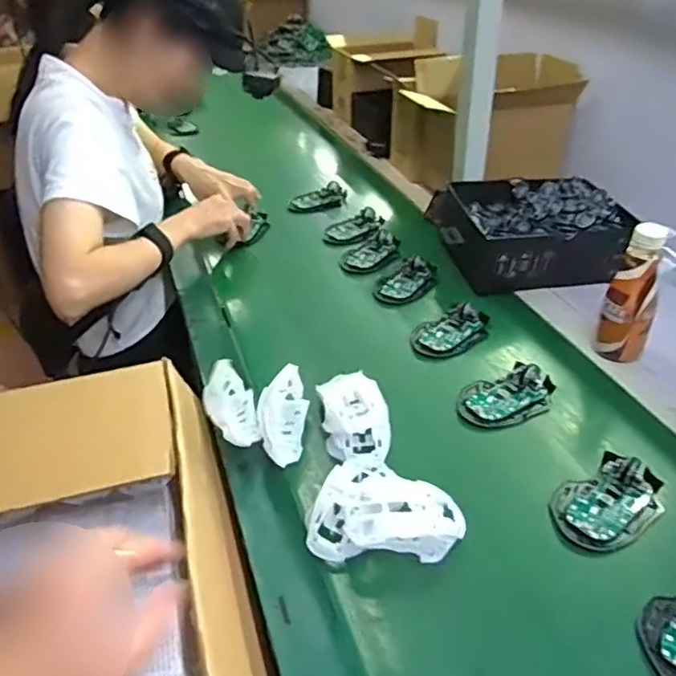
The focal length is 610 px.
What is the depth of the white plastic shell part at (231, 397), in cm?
65.2
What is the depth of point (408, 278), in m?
0.897
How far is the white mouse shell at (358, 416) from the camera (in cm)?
63.9
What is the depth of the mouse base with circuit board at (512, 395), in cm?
69.2
